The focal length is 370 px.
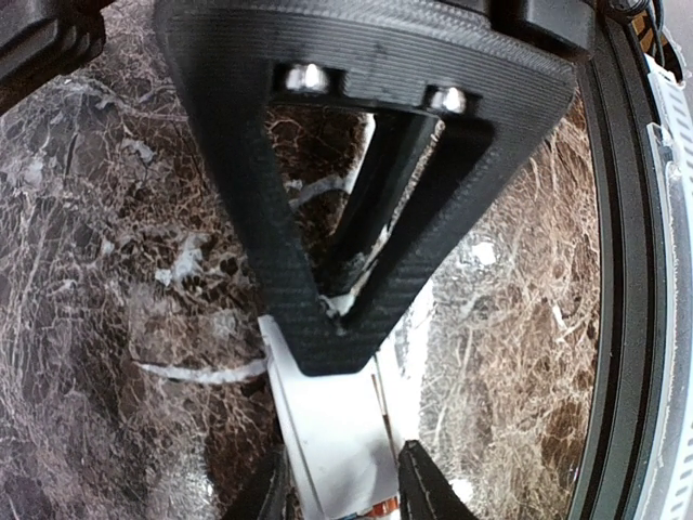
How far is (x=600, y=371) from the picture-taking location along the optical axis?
13.1 centimetres

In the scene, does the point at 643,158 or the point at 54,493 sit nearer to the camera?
the point at 54,493

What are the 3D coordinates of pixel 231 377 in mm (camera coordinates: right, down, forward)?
(-34, 37, 112)

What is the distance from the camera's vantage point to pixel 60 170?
0.11 metres

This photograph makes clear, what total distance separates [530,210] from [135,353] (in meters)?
0.16

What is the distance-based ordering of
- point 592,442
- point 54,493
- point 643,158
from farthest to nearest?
point 643,158
point 592,442
point 54,493

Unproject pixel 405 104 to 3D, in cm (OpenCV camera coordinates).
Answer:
(1.0, -2.3, 5.0)

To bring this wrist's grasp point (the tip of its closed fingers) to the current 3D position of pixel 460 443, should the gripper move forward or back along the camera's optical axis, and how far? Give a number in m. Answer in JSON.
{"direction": "forward", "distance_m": 0.026}

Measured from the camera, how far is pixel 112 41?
4.90 inches

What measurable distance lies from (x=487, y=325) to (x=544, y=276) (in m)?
0.03

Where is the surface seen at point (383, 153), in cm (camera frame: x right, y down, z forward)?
(1.2, -2.9, 9.5)

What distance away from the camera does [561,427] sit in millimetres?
125

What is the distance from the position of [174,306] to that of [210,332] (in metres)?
0.01

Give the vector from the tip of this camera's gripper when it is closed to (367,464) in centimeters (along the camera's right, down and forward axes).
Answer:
(0.6, 0.2, 0.1)

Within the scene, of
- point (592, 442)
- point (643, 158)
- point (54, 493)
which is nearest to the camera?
point (54, 493)

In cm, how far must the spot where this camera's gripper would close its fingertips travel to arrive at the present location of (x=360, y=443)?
0.6

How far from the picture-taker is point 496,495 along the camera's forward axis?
0.383 feet

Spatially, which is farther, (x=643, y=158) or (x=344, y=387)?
(x=643, y=158)

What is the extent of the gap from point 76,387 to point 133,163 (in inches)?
3.28

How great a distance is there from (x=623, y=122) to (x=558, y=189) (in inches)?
3.22

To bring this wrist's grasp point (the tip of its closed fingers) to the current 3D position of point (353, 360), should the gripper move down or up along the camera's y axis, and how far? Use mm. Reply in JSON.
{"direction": "up", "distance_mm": 31}

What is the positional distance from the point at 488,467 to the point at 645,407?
0.10 meters

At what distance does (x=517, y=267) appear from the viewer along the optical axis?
0.433 feet

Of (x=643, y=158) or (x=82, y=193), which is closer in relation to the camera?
(x=82, y=193)

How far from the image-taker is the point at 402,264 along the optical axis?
71 mm

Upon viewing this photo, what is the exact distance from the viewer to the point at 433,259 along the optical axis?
2.79 inches

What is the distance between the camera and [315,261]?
0.400 ft
